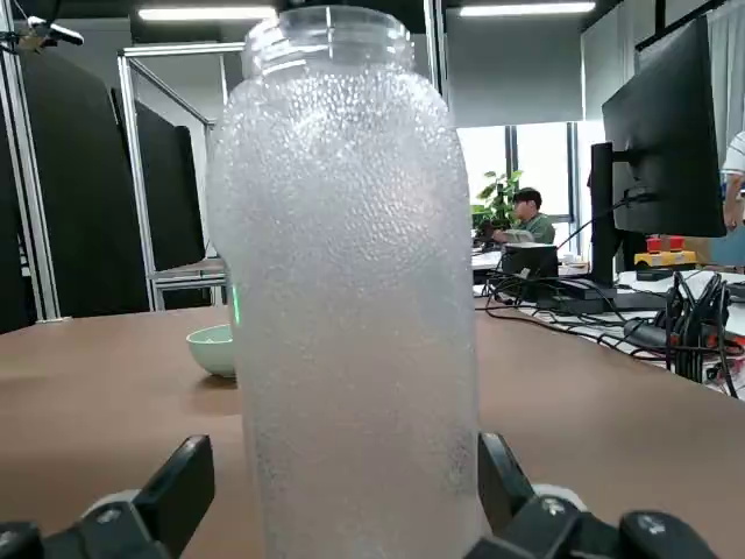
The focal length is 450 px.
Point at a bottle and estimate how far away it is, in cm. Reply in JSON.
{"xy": [340, 210], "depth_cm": 12.0}
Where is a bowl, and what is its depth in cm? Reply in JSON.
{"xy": [211, 344], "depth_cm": 56.2}
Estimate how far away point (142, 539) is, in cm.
8.6
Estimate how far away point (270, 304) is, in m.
0.125
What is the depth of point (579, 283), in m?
0.903
